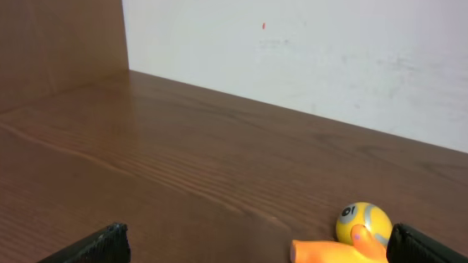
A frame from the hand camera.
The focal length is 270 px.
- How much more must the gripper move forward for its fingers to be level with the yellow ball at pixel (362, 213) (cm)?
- Roughly 15.0 cm ahead of the tips.
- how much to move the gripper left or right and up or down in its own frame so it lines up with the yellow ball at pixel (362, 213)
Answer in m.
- You'd move 0.112 m right and 0.117 m down.
